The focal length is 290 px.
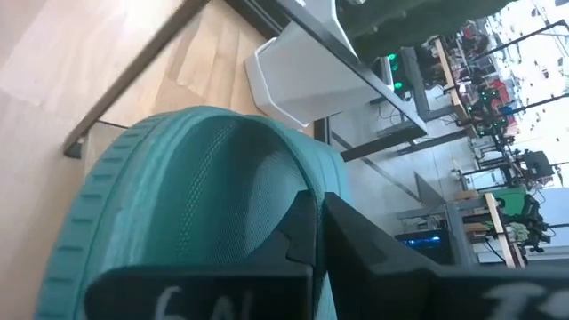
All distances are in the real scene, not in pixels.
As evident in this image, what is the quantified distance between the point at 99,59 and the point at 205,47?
12.3 cm

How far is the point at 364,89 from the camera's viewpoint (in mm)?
306

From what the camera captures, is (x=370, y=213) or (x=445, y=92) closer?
(x=370, y=213)

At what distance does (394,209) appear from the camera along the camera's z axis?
2.910 metres

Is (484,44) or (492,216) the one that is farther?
(484,44)

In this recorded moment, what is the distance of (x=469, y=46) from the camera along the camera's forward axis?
10.284 ft

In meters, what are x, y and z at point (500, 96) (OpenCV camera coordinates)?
(2.329, -0.667, 3.113)

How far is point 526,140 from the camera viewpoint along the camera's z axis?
3.290 meters

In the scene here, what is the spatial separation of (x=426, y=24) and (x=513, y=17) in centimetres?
398.3

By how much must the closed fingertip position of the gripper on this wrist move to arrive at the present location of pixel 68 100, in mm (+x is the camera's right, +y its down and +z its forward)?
(-164, -59, 96)

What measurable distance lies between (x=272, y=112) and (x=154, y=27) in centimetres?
15.8

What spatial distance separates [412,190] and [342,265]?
3769 mm

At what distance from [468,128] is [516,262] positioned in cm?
132.8

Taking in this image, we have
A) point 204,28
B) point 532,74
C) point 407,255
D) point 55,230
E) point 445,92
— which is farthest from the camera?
point 532,74

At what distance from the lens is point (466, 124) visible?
2.869 m

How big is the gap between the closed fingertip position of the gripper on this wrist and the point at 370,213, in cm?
249.5

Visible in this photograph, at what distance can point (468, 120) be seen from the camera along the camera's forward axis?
9.263 ft

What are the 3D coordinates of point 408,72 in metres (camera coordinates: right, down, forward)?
(1.234, -0.853, 2.883)

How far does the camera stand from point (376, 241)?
67 millimetres

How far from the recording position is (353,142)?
8.577ft

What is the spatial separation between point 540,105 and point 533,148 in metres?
0.490

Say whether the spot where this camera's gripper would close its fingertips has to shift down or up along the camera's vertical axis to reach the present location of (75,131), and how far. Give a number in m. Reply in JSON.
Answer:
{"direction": "up", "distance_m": 0.036}

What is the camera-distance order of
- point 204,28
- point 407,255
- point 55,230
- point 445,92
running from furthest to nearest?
point 445,92, point 204,28, point 55,230, point 407,255

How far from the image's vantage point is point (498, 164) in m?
3.681

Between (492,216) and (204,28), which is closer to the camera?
(204,28)

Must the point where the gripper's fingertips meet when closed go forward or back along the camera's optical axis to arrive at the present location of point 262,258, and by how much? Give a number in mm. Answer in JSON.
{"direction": "back", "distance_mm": 48}

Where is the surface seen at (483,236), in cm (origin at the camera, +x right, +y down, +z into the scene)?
(190.2, 74.3, 276.0)
